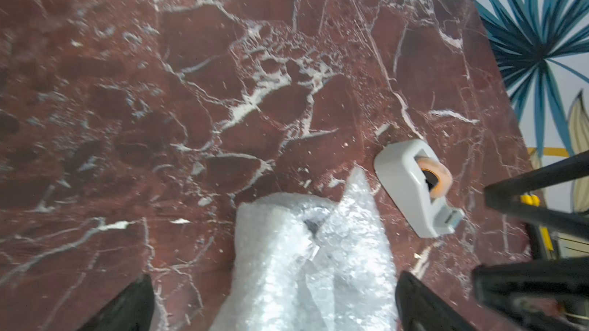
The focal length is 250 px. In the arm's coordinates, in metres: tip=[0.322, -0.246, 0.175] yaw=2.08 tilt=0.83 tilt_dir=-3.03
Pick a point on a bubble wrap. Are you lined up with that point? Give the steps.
Bubble wrap: pixel (310, 307)
Spot straight below the gripper: (210, 245)
Error right in the picture ≈ 0.055 m
Error up in the picture ≈ -0.032 m
Picture right, in the arm's axes = (cos(yaw), sin(yaw)) = (cos(2.08), sin(2.08)) = (-0.487, 0.873)
Picture up, in the arm's axes = (-sin(yaw), cos(yaw)) = (-0.873, -0.487)
Move = error right * picture right + error up * picture up = 0.055 * (-0.487, 0.873) + (-0.032) * (-0.873, -0.487) = (0.001, 0.064) m
Target = tip + move = (0.322, -0.246) + (0.001, 0.064) = (0.323, -0.182) m
Length of the move = sqrt(0.001^2 + 0.064^2) = 0.064 m
Lined up (within 0.02 m)? 0.064 >= 0.02, so no
